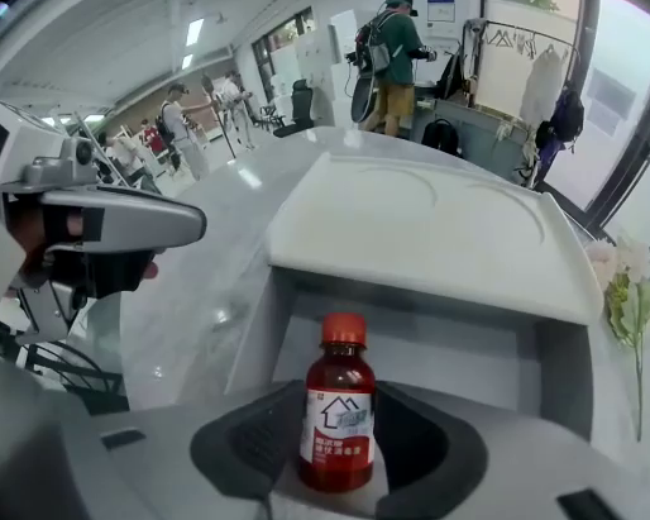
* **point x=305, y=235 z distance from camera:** 12.4 cm
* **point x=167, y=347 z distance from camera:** 16.9 cm
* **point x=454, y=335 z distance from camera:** 12.5 cm
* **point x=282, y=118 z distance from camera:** 327.1 cm
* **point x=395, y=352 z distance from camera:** 12.8 cm
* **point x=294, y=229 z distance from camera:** 12.8 cm
